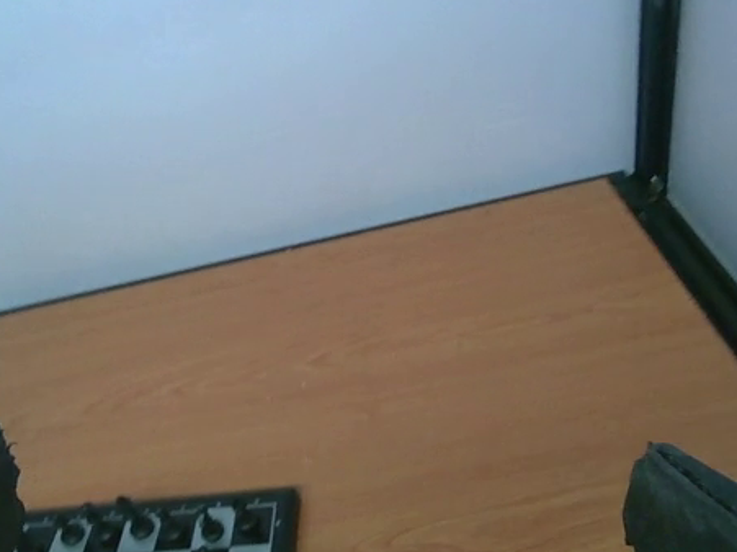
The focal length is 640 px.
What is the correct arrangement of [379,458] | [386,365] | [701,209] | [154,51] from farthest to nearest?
[701,209]
[154,51]
[386,365]
[379,458]

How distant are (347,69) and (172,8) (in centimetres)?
19.1

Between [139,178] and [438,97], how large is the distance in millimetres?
362

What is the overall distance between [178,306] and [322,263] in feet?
0.579

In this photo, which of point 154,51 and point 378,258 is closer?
point 154,51

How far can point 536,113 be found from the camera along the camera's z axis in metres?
0.731

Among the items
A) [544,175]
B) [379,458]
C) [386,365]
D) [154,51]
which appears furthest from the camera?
[544,175]

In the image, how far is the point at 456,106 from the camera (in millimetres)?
718

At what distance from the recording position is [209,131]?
710mm

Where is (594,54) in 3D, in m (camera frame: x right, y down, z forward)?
(0.241, -0.238, 0.692)

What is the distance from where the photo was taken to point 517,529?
0.465m

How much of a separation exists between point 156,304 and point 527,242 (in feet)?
1.418

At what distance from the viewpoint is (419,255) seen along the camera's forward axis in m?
0.717

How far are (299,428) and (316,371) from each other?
0.216ft

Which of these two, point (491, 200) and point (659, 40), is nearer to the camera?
point (659, 40)

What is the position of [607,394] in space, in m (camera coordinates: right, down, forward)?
(0.191, 0.094, 0.533)

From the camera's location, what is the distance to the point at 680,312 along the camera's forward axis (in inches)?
22.87

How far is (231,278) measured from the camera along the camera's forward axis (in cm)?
76.0

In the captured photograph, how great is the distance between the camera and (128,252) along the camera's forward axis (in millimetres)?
811

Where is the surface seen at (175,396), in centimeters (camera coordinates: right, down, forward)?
(-19.3, 12.0, 63.2)

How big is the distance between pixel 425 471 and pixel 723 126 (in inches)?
16.64

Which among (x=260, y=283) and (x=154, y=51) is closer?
(x=154, y=51)

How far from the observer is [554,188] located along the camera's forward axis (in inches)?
30.04
